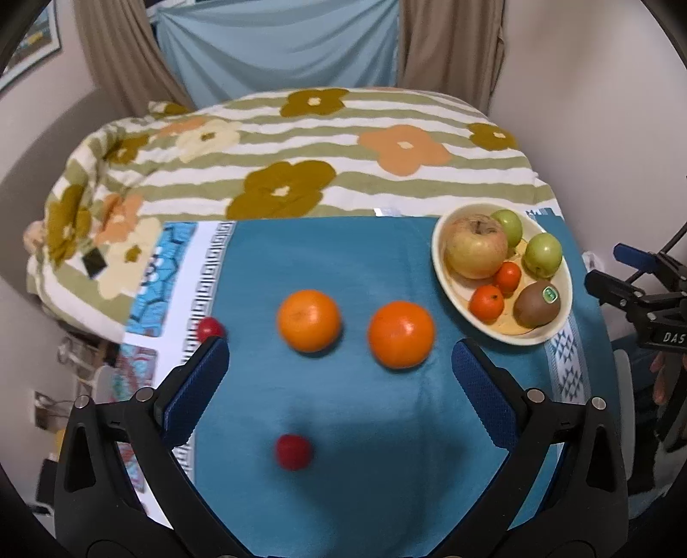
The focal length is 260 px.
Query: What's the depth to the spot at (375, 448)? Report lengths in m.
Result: 0.194
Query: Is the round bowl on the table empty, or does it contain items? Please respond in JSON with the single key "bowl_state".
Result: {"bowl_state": "contains items"}
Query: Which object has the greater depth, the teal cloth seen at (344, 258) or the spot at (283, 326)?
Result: teal cloth seen at (344, 258)
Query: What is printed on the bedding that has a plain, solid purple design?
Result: The bedding is striped and floral, not plain purple.
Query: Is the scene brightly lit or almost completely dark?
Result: Brightly lit.
